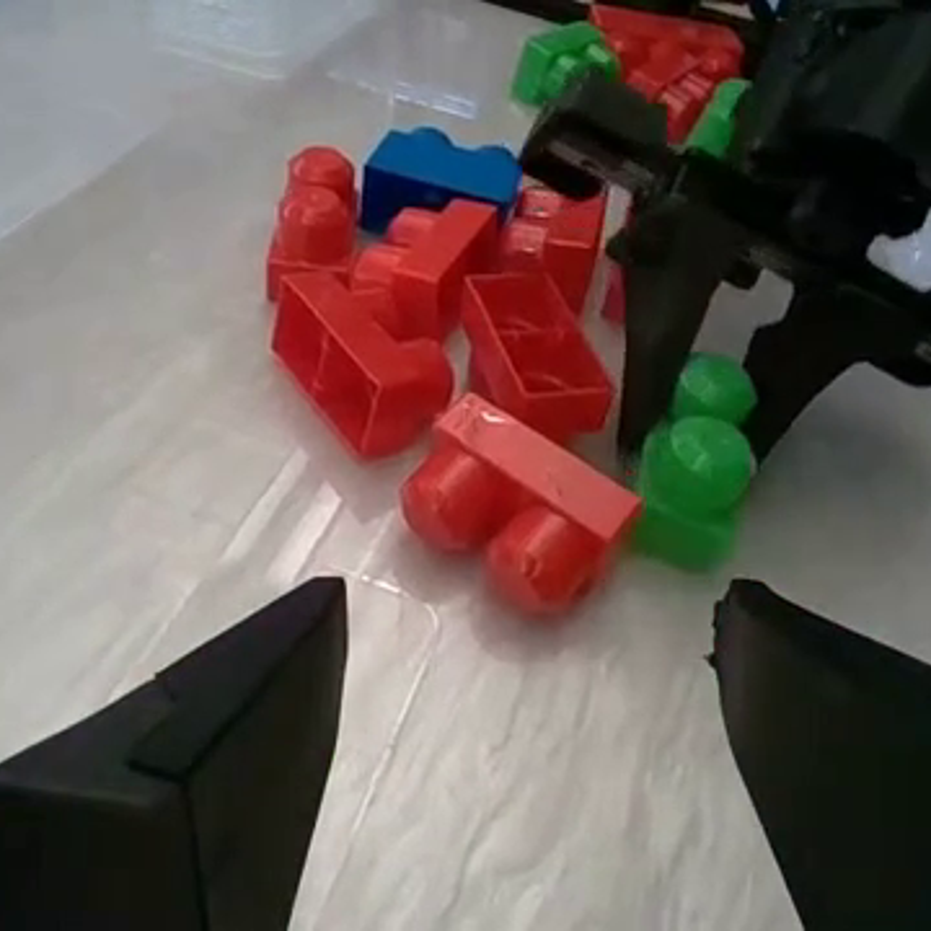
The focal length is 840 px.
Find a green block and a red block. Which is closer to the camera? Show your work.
Green block: pixel (559, 40), depth ≈ 48.8 cm
Red block: pixel (502, 492), depth ≈ 24.1 cm
Compare the depths: 24.1 < 48.8
Answer: red block
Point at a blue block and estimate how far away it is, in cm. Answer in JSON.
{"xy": [422, 171], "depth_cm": 35.0}
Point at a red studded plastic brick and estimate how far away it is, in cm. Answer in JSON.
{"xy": [536, 365], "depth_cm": 27.1}
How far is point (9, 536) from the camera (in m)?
0.238
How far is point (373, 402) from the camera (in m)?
0.261
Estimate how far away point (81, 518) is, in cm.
24.6
